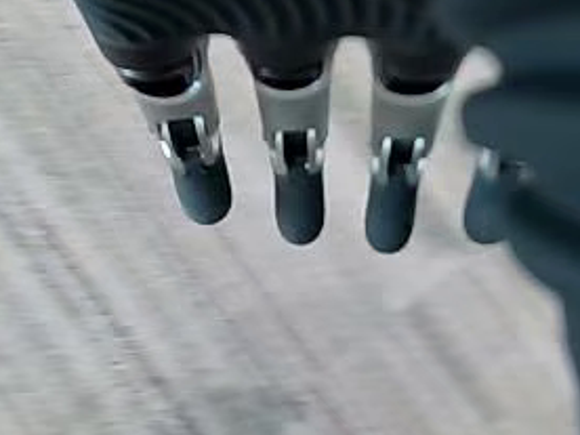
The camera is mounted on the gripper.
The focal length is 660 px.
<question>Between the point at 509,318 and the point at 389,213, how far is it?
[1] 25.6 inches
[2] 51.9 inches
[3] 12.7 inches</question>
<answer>3</answer>
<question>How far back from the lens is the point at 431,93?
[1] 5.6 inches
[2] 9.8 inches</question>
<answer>1</answer>
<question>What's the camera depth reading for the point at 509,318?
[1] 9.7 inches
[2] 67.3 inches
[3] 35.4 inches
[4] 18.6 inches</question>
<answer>4</answer>
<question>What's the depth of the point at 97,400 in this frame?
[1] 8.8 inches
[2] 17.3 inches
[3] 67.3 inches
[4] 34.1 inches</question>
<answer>2</answer>
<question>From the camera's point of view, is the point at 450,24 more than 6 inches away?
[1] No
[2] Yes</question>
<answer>1</answer>
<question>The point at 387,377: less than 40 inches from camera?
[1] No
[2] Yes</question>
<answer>2</answer>
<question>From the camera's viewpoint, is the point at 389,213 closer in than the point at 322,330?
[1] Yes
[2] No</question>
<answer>1</answer>
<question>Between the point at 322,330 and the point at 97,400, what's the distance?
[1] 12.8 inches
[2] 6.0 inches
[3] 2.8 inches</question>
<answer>2</answer>
